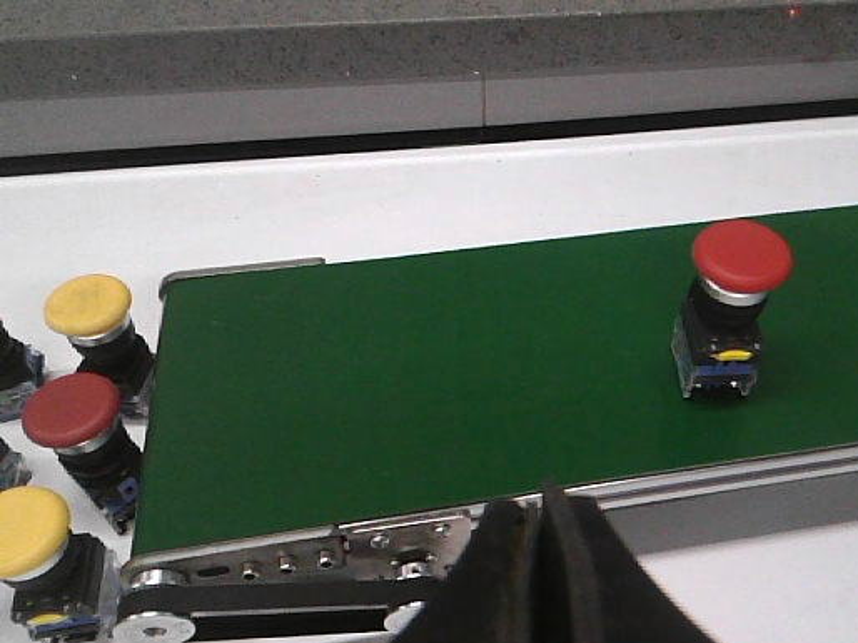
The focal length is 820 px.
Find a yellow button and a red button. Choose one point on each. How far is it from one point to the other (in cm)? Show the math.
Yellow button: at (90, 304), depth ≈ 38.4 cm
Red button: at (740, 254), depth ≈ 31.2 cm
Offset across the image ≈ 28.5 cm
Depth offset = 38.4 − 31.2 = 7.2 cm
Total distance = √(offset across the image² + depth offset²) = √(28.5² + 7.2²) = 29.4 cm
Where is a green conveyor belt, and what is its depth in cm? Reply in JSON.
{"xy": [376, 388], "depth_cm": 36.6}
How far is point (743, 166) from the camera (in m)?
0.59
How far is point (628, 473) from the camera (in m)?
0.34
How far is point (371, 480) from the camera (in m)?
0.34
